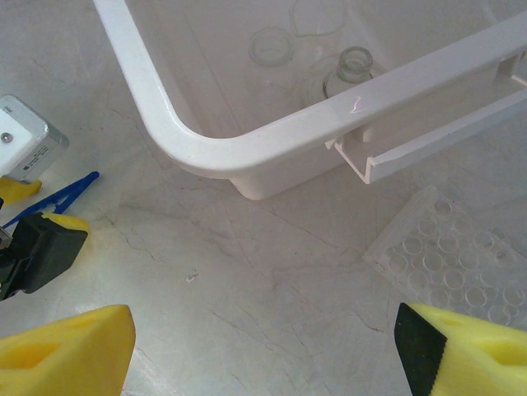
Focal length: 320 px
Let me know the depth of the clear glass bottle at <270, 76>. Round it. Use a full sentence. The camera is separated from the clear glass bottle at <270, 76> by 0.32 meters.
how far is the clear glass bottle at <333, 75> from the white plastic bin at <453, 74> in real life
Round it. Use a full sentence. The estimated distance from the clear glass bottle at <333, 75> to the white plastic bin at <453, 74> is 0.13 meters.
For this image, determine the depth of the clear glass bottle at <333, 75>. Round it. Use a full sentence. From the viewpoint of this photo, the clear glass bottle at <333, 75> is 0.24 meters away.
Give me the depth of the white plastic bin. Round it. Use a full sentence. From the lens, the white plastic bin is about 0.13 meters away.
